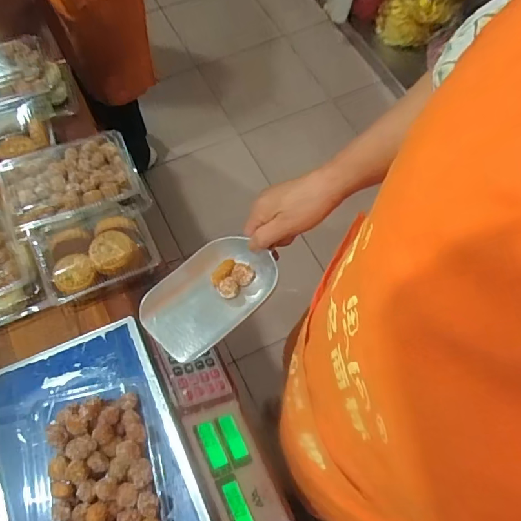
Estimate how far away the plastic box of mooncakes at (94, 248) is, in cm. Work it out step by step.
Opposite edges: (38, 274), (149, 230)
Real size ≈ 18.7 cm
Apparent size = sqrt((149 - 38)^2 + (274 - 230)^2) = 119 px
Focal length ≈ 430 px
Distance = focal length * real size / apparent size = 430 * 18.7 / 119 = 67.6 cm
